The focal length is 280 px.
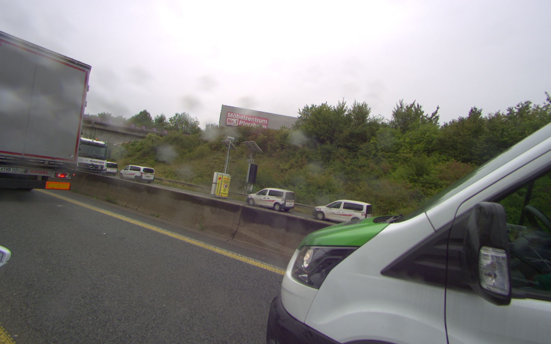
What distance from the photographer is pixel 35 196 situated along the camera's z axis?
29.3ft

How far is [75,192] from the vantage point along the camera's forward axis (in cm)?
1084

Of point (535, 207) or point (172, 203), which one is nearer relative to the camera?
point (535, 207)

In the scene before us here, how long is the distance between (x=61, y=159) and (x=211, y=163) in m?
36.4

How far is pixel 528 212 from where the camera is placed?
1.15m

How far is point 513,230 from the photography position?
1.14 m

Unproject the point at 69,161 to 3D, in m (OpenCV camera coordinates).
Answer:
(-5.85, -0.50, 7.98)

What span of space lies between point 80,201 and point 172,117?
7088 cm

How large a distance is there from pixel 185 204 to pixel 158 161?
4496cm

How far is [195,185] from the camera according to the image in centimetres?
3310

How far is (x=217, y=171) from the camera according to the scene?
35.5 meters

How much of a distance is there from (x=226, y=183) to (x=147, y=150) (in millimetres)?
29539

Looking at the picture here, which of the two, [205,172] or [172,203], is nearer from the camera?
[172,203]

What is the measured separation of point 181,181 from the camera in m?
39.9

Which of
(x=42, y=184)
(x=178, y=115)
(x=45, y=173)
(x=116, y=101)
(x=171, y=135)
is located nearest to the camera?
(x=45, y=173)

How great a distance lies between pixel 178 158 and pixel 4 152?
42110mm

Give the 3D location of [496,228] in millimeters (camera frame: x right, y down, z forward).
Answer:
(896, 191, 1152)

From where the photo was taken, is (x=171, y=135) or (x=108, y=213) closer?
(x=108, y=213)

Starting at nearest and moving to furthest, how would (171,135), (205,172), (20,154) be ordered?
1. (20,154)
2. (205,172)
3. (171,135)

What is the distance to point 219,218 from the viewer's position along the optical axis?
727 centimetres

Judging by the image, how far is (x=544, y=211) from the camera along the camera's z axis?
113 centimetres

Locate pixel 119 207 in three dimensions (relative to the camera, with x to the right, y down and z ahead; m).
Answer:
(-4.92, 0.85, 8.86)

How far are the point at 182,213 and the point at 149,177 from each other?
29.9 metres
